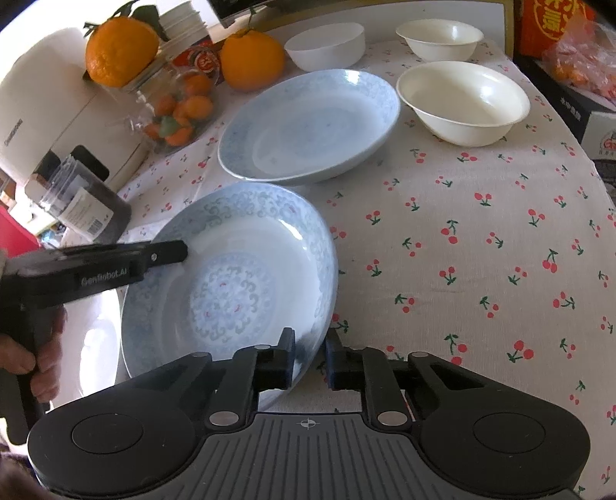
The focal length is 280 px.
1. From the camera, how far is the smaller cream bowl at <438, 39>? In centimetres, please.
approx. 28.2 cm
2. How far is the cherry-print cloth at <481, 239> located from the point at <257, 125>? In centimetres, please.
approx. 25.9 cm
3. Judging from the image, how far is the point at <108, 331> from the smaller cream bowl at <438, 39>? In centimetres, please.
approx. 55.8 cm
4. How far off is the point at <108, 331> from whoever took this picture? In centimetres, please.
approx. 24.5 cm
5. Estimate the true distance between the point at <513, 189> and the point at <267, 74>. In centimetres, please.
approx. 34.1 cm
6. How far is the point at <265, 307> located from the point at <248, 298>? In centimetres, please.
approx. 1.6 cm
